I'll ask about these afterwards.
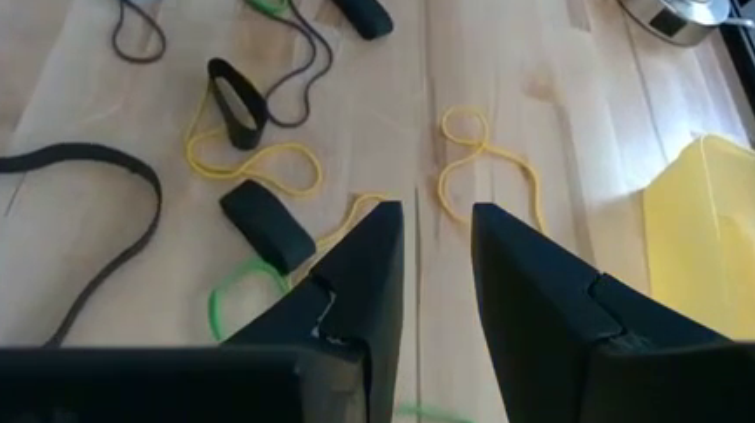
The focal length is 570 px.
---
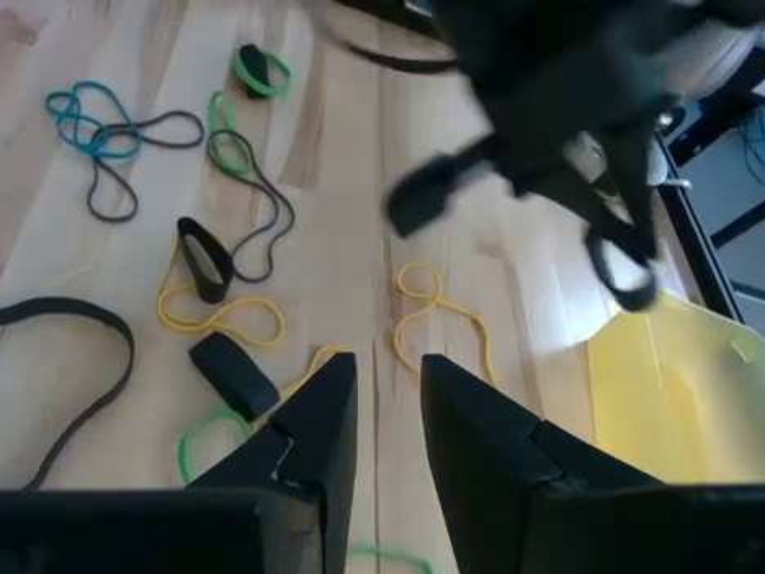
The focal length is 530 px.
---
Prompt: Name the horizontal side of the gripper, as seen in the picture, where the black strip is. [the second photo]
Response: left

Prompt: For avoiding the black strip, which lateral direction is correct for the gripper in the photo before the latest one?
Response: right

